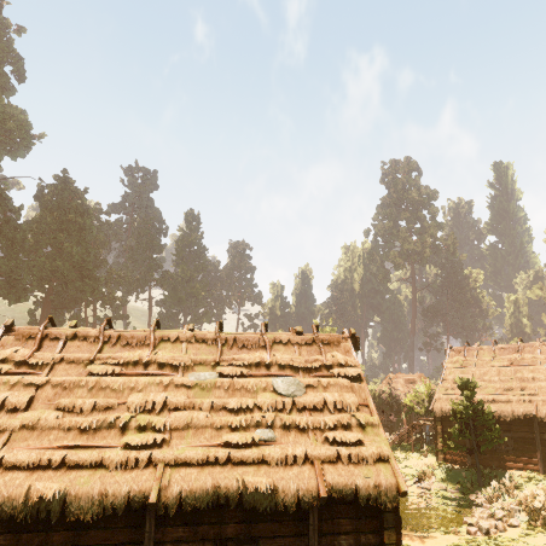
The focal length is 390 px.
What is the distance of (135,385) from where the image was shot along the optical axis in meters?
11.7

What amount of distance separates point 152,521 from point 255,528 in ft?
8.20

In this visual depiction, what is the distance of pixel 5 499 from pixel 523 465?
83.1 ft

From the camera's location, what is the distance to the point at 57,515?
343 inches

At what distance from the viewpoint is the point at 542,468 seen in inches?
815

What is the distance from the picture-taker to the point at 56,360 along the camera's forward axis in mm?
12587

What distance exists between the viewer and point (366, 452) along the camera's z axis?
1009 centimetres

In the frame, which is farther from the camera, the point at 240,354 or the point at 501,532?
the point at 501,532

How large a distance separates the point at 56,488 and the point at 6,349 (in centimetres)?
600

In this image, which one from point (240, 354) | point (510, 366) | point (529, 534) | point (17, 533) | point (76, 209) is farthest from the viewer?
point (76, 209)

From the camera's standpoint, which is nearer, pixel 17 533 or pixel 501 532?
pixel 17 533

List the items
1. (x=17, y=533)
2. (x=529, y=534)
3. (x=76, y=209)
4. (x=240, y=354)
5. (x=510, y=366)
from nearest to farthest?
(x=17, y=533) < (x=240, y=354) < (x=529, y=534) < (x=510, y=366) < (x=76, y=209)

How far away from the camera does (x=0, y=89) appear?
65.2m

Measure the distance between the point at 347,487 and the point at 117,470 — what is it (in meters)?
5.74

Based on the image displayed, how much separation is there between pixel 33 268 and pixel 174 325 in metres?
29.5

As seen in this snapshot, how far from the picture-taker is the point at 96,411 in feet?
36.1

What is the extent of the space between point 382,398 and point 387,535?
111ft

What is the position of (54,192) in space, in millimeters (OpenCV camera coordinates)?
(-29468, -10562, 55090)

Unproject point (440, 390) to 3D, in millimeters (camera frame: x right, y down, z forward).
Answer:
(12016, 8529, 26518)

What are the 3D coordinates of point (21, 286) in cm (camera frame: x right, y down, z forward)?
(-2998, 197, 4782)

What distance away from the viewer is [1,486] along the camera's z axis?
29.2ft

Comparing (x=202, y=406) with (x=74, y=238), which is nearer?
(x=202, y=406)

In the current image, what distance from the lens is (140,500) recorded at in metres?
8.92
